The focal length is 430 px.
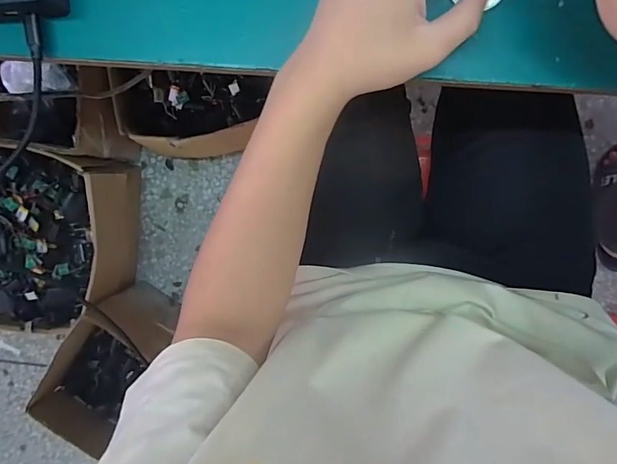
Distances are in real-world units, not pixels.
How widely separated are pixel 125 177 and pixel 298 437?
0.858 metres

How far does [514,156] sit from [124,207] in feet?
2.826

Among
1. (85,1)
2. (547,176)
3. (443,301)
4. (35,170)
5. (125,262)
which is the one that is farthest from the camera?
(125,262)

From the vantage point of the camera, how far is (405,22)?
0.233 m

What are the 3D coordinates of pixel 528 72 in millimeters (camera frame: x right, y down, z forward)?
(150, -108, 289)

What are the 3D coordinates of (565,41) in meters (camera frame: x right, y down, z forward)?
(0.170, -0.125, 0.280)

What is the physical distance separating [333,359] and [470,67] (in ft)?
0.773

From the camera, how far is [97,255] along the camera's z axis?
899 millimetres

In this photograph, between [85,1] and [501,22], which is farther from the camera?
[85,1]

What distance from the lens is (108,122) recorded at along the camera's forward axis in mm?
910

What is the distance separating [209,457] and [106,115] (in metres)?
0.845

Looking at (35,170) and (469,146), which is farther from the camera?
(35,170)

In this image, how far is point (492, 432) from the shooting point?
0.260 m

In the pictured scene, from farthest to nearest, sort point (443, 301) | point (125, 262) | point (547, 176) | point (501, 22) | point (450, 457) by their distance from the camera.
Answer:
point (125, 262)
point (547, 176)
point (443, 301)
point (501, 22)
point (450, 457)

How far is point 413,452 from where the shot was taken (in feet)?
0.841

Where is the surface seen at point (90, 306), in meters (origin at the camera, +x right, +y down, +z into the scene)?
(-0.483, 0.166, 0.947)

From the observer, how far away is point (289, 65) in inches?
10.80

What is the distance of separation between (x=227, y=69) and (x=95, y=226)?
2.312 feet

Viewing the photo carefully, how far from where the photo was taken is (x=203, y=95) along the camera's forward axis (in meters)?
0.807

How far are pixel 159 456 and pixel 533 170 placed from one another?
44.3 cm

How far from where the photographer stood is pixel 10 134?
0.896 metres

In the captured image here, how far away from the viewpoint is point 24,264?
2.955 feet

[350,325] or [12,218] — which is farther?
[12,218]
